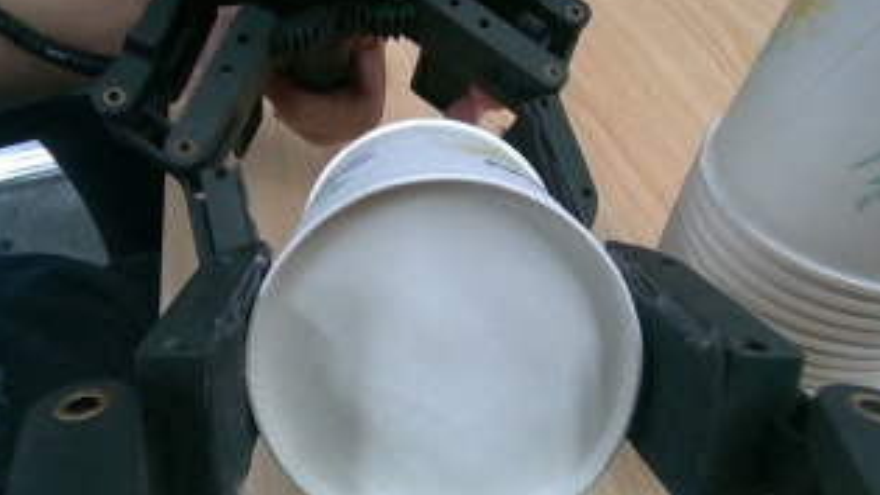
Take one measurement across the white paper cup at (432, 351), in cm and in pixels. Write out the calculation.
Real size ≈ 5.1 cm
Opposite edges: (297, 480), (572, 218)
Apparent size = √((572 - 297)² + (480 - 218)²) = 380 px
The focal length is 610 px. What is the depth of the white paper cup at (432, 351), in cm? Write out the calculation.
Depth = focal length · real size / apparent size = 610 · 5.1 / 380 = 8.2 cm
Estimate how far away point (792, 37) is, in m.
0.124
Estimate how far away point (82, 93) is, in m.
0.405
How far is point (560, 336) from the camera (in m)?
0.081
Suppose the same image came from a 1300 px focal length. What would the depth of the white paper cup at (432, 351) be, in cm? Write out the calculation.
Depth = focal length · real size / apparent size = 1300 · 5.1 / 380 = 17.4 cm
